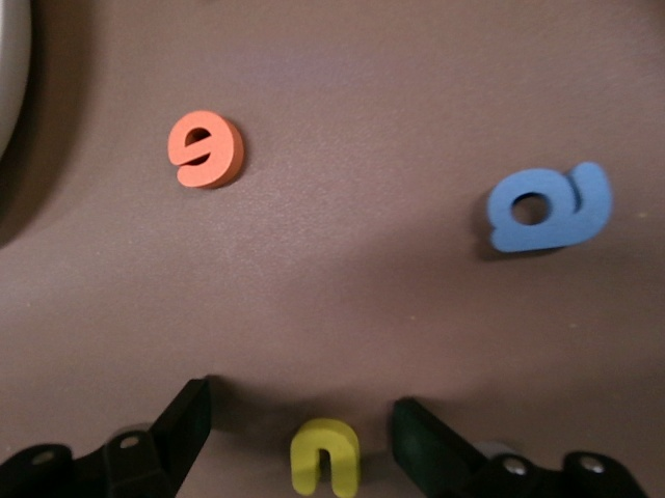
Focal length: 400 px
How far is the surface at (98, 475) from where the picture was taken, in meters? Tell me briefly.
I'd estimate 0.101 m.
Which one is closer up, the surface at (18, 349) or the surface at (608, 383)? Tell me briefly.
The surface at (608, 383), it seems.
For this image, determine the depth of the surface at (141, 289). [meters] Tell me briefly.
It's roughly 0.156 m from the lens.
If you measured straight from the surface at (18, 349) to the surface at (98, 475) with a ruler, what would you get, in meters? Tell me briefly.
Best guess: 0.104 m.
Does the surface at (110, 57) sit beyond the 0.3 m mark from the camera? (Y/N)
N
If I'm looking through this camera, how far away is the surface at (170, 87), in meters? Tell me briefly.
That's 0.149 m.
